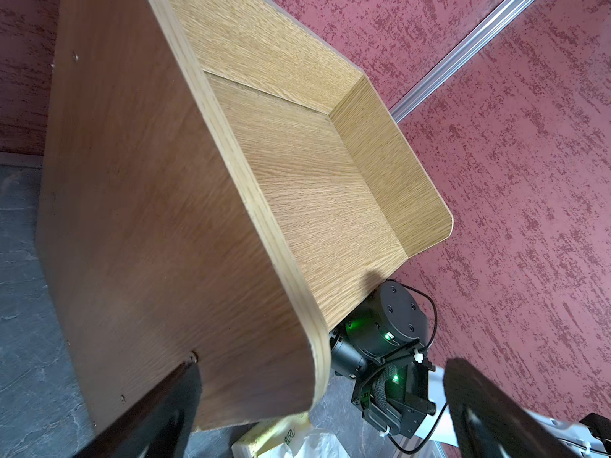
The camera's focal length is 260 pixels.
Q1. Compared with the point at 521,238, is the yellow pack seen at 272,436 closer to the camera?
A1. Yes

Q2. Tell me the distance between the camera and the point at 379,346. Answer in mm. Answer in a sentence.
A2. I'd estimate 261 mm.

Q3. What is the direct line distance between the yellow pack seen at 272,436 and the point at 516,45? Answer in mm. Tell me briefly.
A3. Best guess: 906 mm.

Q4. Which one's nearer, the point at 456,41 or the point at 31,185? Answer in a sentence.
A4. The point at 31,185 is nearer the lens.

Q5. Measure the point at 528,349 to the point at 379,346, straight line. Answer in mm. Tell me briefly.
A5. Close to 583 mm.

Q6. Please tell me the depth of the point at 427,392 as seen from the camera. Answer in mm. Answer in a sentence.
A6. The camera is 275 mm from the point at 427,392.

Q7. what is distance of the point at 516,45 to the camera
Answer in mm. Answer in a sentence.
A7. It's 566 mm away.

